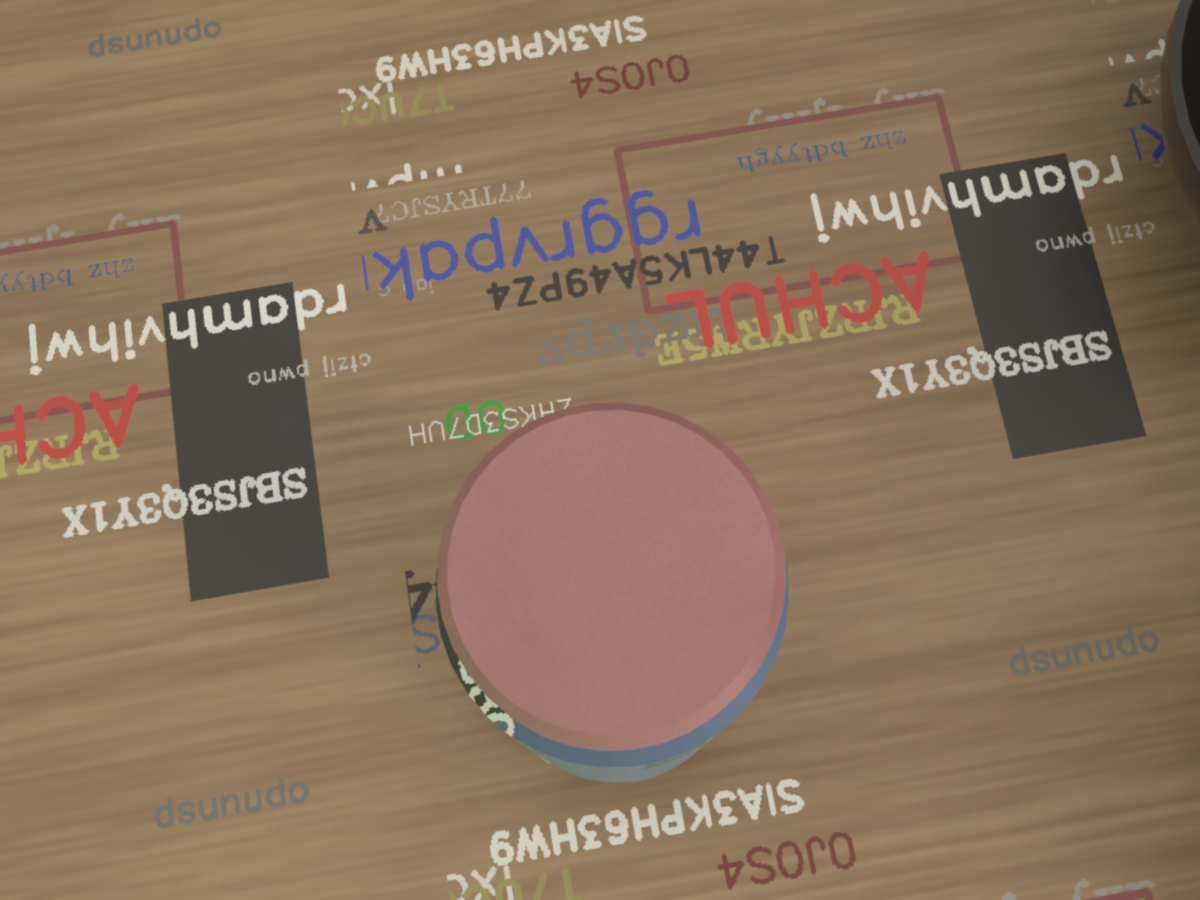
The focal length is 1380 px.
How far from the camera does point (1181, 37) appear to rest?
37.0 centimetres

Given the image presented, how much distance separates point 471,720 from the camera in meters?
0.379

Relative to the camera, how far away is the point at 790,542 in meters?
0.390

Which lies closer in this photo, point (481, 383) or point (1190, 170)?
point (1190, 170)

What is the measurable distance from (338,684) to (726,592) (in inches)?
7.09

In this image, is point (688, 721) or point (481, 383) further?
point (481, 383)

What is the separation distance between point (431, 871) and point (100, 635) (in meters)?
0.114

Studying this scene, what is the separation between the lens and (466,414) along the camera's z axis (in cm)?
40.1

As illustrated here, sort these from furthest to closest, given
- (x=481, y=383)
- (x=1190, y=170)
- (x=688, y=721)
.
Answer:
(x=481, y=383) → (x=1190, y=170) → (x=688, y=721)

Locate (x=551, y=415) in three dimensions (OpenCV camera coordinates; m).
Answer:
(-0.009, -0.006, 0.244)

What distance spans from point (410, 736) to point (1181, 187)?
0.260m

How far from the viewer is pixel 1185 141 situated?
362mm

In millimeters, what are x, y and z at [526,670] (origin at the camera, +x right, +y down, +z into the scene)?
(-12, 37, 231)

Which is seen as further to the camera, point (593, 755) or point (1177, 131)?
point (1177, 131)

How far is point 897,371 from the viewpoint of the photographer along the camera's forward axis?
0.402m

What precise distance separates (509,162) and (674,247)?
2.27 inches

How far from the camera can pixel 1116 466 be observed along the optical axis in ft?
1.293

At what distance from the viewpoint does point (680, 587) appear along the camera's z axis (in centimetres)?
23.4

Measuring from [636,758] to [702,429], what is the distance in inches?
2.35

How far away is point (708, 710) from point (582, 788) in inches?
6.05

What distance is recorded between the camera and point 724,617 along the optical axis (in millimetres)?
232

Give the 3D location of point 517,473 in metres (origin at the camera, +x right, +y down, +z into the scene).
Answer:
(-0.014, 0.004, 0.239)

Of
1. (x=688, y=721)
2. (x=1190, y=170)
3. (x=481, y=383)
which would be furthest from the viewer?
(x=481, y=383)
